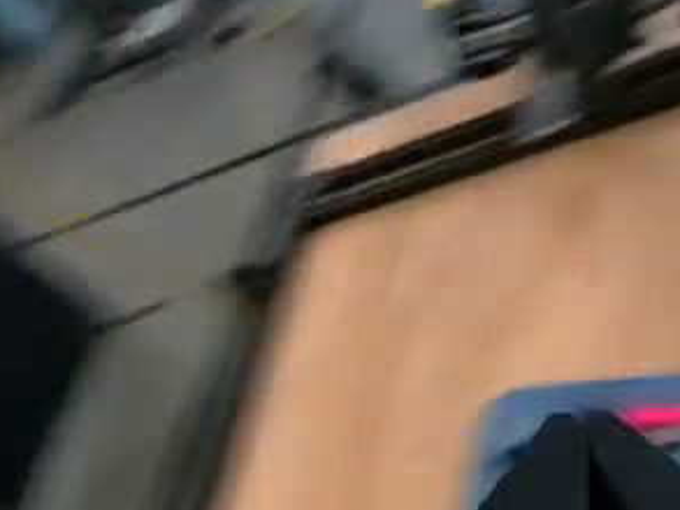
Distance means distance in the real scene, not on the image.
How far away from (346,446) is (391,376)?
0.071 meters

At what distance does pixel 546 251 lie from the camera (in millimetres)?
646

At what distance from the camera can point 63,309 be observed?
2.393 m

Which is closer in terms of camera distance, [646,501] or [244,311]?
[646,501]

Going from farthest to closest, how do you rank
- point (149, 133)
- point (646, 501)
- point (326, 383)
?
point (149, 133) > point (326, 383) > point (646, 501)

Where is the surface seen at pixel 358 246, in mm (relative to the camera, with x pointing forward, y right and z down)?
(816, 23, -8)

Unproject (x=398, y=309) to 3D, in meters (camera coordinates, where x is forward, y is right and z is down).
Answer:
(0.709, 0.056, 0.052)

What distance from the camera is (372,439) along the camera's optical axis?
614 millimetres

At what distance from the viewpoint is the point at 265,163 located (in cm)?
311.3

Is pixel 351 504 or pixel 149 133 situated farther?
pixel 149 133

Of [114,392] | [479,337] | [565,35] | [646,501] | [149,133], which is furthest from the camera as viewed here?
[149,133]

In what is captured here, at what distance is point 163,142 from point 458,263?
3292mm

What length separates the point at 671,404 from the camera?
1.477 ft

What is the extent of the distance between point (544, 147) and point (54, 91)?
485.3cm

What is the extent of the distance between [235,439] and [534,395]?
0.317m

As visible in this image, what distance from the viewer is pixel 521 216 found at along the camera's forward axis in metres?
0.700

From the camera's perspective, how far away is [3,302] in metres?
2.223

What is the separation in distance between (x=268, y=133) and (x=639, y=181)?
8.965ft

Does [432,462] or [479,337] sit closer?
[432,462]

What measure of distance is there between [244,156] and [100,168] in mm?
1069

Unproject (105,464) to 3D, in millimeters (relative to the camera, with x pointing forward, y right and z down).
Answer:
(2372, -675, 626)

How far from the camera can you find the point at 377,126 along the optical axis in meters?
0.945

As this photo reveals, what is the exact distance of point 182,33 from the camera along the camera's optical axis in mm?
4651
